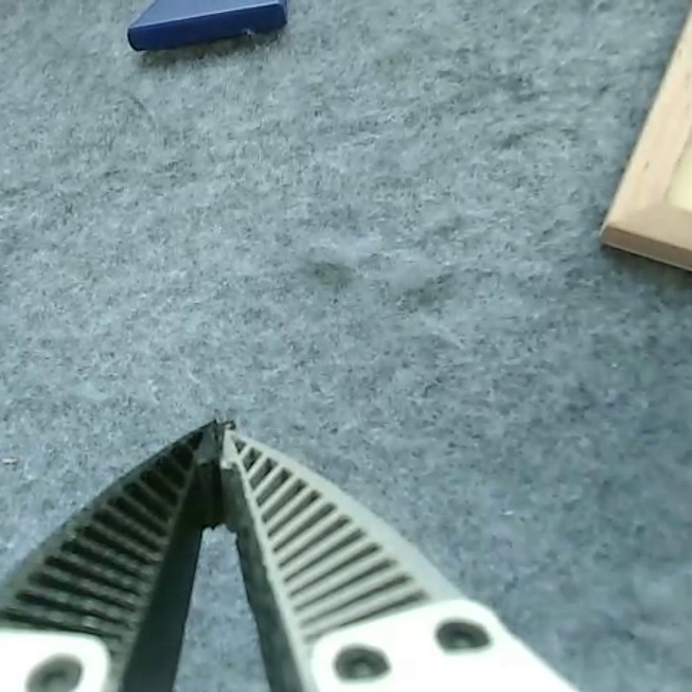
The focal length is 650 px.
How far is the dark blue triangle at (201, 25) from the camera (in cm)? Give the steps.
Real span ≈ 4.4 cm
Edge pixels: (131, 25), (283, 25)
Span in pixels = 283 - 131 = 152 px
Depth = focal length * real span / span in pixels = 650 * 4.4 / 152 = 18.8 cm
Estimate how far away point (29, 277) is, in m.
0.189
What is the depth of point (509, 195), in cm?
16.1
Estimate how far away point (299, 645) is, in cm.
7.7
